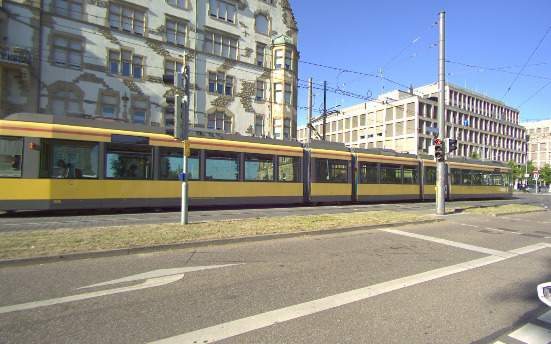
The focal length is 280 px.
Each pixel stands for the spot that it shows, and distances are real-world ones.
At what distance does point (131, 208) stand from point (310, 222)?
7.70m

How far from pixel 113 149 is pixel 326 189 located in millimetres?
10102

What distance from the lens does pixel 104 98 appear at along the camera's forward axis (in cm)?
2247

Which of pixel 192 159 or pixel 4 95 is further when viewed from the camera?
pixel 4 95

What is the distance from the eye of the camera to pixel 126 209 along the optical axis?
35.2 ft

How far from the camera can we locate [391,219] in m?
9.12

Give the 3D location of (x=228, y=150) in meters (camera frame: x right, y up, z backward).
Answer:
(-2.13, 0.98, -12.35)

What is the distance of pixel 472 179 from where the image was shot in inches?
935

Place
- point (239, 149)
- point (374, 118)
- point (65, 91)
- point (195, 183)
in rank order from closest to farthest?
point (195, 183)
point (239, 149)
point (65, 91)
point (374, 118)

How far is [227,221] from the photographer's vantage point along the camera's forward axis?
783 centimetres

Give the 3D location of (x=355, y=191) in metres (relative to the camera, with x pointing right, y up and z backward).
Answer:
(4.57, -0.96, -16.54)

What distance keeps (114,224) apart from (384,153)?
1537 centimetres

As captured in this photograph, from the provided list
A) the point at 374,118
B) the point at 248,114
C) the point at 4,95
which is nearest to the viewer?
the point at 4,95

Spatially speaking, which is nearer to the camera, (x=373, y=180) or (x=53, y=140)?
(x=53, y=140)

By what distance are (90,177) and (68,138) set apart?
1443mm

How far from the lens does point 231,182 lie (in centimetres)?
1246

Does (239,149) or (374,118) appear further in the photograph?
(374,118)

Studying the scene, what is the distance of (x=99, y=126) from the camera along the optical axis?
10013mm

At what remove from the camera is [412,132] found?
61882 millimetres

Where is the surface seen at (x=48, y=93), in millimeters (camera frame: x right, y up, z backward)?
(-16638, 5647, -20517)

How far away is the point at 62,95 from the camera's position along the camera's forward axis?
21.0 m

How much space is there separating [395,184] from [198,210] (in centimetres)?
1304

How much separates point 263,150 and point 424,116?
61.2m
